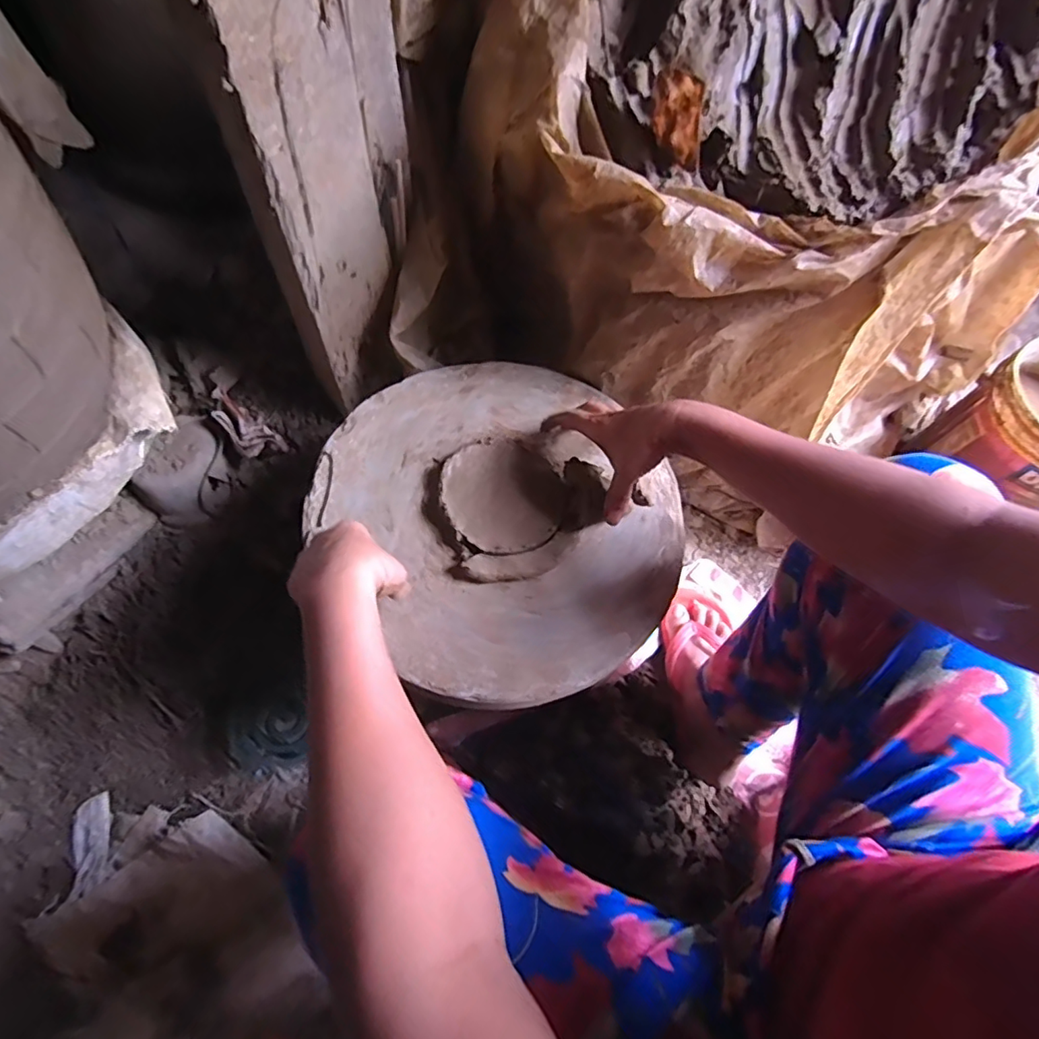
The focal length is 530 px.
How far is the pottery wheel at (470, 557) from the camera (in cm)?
50.3
